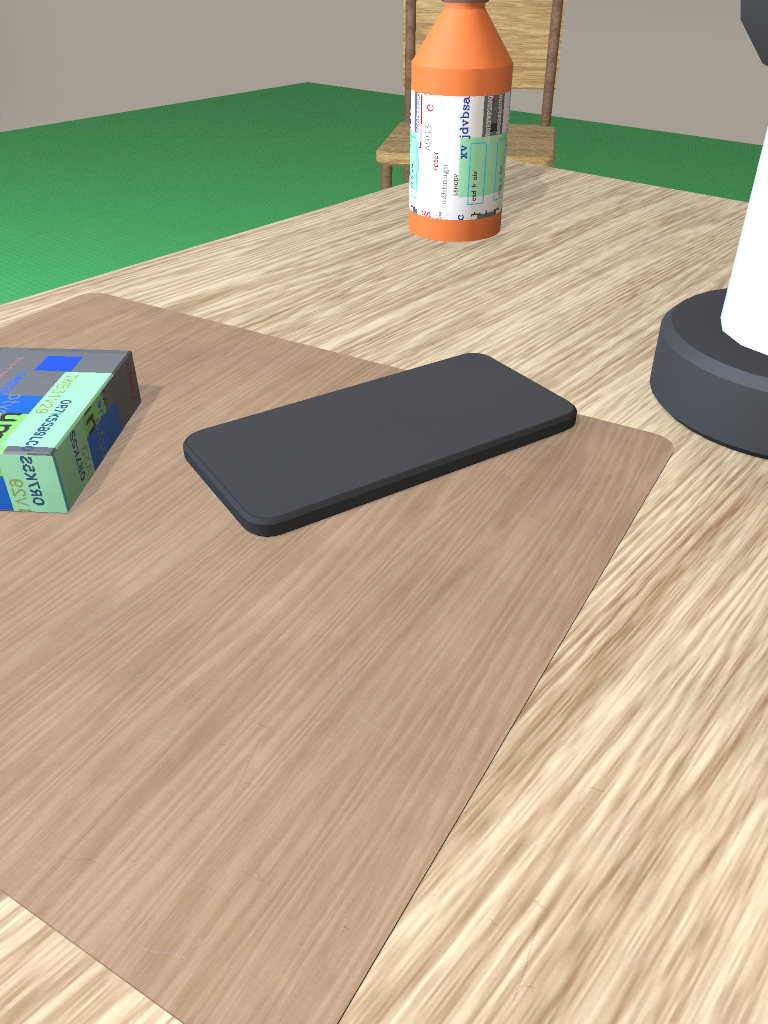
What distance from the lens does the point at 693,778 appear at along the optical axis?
21.3 cm

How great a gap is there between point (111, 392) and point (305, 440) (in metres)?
0.085

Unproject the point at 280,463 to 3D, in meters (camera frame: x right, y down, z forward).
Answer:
(-0.041, -0.019, 0.321)

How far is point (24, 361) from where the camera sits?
1.164 ft

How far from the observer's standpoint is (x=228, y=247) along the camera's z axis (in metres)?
0.569

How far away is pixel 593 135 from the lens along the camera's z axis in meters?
4.395

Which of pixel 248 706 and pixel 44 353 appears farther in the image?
pixel 44 353

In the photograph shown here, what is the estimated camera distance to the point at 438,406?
0.359m

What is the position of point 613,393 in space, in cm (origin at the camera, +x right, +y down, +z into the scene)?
(10.9, -5.6, 38.9)

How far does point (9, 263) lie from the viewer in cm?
273.3

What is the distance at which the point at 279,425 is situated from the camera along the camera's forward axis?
13.61 inches

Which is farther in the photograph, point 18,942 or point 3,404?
point 3,404

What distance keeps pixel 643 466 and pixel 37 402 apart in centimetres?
24.4

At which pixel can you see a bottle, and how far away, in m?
(459, 126), 0.534 m

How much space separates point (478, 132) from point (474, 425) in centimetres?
28.8

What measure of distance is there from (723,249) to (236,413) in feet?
1.248

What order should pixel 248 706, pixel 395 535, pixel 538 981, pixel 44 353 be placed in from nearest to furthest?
1. pixel 538 981
2. pixel 248 706
3. pixel 395 535
4. pixel 44 353

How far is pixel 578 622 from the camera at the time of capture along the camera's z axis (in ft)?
0.855
